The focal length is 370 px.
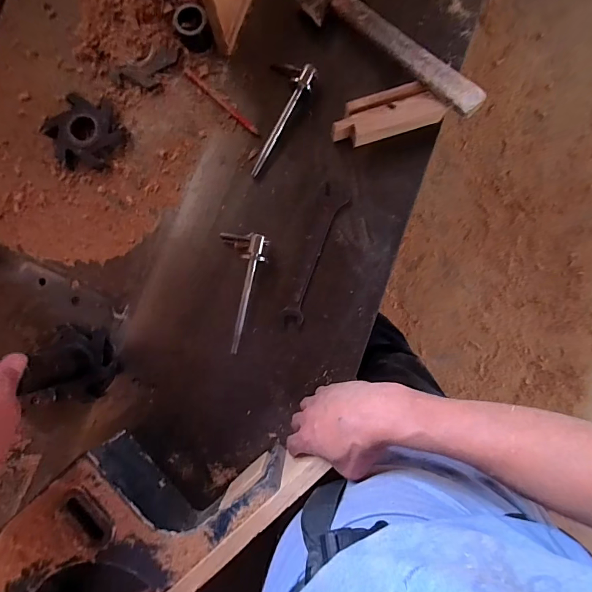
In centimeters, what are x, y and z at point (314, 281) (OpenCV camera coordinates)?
(2.7, -2.1, 54.1)

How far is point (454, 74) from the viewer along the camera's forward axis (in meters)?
0.48

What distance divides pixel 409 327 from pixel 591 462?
3.511ft

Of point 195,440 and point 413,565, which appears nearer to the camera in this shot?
point 413,565

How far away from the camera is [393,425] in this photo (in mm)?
346

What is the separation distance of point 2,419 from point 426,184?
4.240 ft

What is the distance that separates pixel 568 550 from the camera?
310 millimetres

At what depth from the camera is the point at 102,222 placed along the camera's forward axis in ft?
1.81

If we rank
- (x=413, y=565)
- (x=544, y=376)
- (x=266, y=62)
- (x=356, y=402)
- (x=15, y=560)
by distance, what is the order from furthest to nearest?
(x=544, y=376)
(x=266, y=62)
(x=15, y=560)
(x=356, y=402)
(x=413, y=565)

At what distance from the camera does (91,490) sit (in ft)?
1.38

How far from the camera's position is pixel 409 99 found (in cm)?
50.7

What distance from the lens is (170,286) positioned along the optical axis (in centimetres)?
54.9

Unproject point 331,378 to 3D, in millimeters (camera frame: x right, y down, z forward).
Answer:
(51, 119, 536)

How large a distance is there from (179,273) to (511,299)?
121.9 cm

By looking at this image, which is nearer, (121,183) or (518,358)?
(121,183)

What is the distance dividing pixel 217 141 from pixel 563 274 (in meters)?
1.26

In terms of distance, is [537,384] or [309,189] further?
[537,384]

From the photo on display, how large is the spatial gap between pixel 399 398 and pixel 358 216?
0.28 metres

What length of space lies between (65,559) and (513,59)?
5.932 ft

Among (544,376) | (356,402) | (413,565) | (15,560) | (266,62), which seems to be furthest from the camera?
(544,376)

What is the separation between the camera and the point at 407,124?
52.0 centimetres

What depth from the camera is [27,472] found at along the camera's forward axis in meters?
0.55

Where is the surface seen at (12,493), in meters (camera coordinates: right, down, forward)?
(-0.416, 0.289, 0.547)
